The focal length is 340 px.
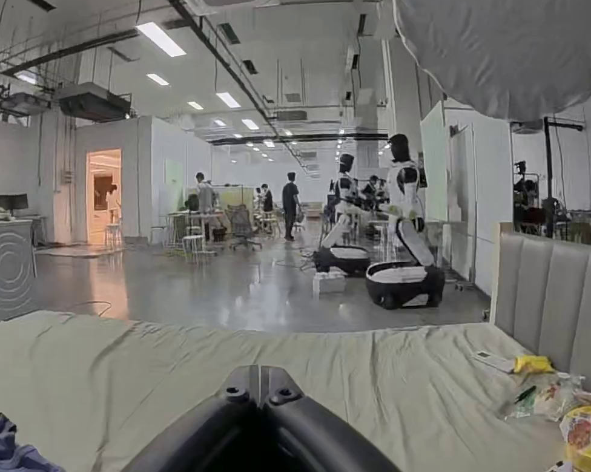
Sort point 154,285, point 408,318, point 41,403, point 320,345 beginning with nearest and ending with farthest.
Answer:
point 41,403 → point 320,345 → point 408,318 → point 154,285

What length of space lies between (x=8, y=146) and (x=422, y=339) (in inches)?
339.01

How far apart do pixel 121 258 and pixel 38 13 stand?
5628 mm

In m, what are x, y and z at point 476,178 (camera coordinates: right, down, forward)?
(1.902, -0.581, 3.257)

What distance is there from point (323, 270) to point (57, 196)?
6364 millimetres

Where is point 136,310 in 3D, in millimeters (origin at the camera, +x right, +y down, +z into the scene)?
(-1511, 727, 3010)

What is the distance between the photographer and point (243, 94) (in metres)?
7.87

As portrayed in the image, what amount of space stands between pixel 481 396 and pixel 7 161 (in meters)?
8.73

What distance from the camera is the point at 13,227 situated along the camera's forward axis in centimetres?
217.5

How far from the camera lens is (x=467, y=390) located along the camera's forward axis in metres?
0.74

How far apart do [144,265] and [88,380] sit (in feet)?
15.54

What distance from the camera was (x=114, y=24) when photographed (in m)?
5.62

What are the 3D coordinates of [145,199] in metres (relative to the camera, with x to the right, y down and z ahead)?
(-3.324, -0.804, 7.080)

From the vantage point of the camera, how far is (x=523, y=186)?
4288mm

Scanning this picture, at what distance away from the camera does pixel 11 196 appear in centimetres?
583.0

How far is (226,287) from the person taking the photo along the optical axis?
3.97 meters

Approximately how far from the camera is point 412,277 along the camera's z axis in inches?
114.07

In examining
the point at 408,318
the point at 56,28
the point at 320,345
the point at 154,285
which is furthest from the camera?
the point at 56,28

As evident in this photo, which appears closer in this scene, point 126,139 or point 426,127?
point 426,127

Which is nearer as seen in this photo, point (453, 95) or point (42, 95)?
point (453, 95)

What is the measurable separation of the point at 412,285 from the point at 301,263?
8.570ft

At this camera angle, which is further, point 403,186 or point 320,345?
point 403,186

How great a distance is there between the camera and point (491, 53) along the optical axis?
98.9cm
